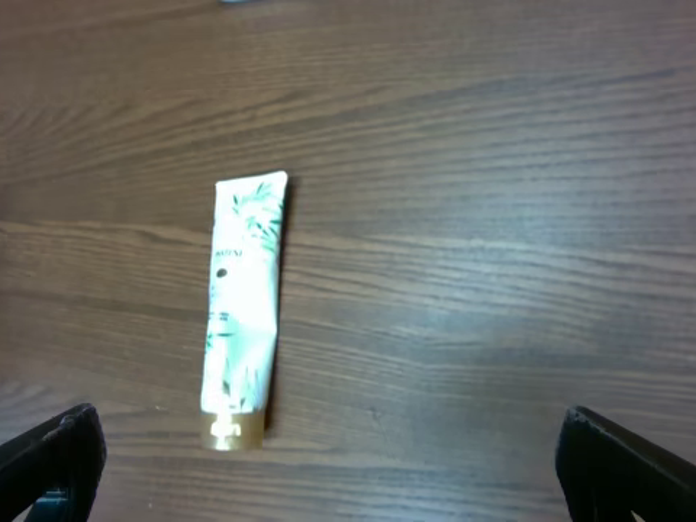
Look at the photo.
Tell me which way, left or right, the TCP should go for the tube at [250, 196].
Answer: Left
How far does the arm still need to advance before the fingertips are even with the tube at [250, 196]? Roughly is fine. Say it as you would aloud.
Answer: Twenty-nine centimetres
